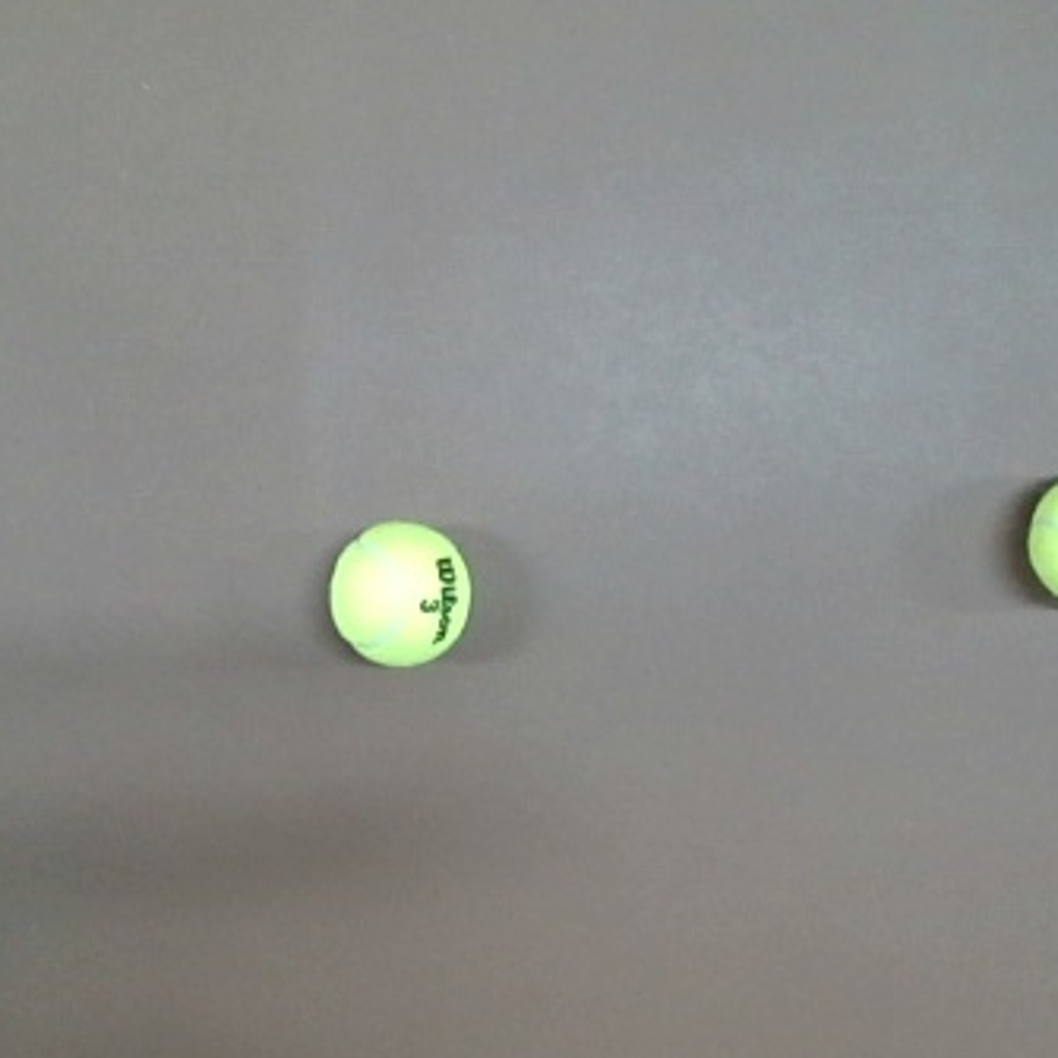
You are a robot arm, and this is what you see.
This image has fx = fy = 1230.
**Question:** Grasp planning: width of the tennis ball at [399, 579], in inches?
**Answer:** 2.5 inches

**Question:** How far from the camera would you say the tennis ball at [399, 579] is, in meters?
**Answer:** 0.557 meters

